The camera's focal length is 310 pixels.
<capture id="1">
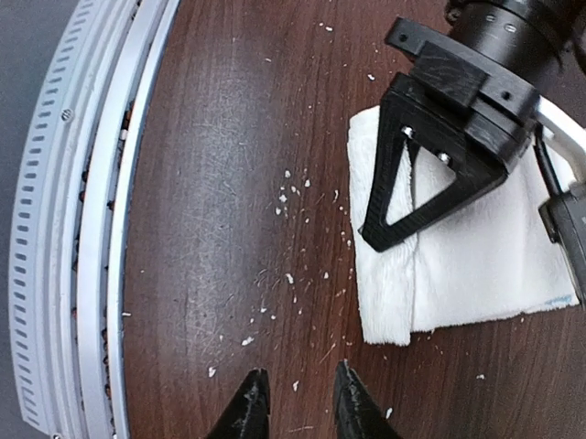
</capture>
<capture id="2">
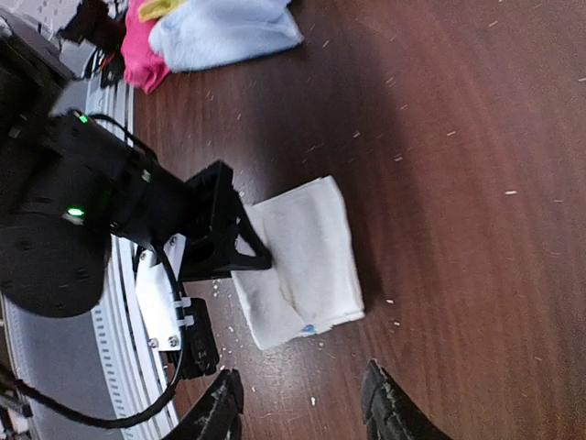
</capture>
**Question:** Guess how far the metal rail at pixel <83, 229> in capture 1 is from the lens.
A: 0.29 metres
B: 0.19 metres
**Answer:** B

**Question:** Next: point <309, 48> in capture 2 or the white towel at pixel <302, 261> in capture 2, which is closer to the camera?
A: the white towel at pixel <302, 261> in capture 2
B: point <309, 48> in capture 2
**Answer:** A

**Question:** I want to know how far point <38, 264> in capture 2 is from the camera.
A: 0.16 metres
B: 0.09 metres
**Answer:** B

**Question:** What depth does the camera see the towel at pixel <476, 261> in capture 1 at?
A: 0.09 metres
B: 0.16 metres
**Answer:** B

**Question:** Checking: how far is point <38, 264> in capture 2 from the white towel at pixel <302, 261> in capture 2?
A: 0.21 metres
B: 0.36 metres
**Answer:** A

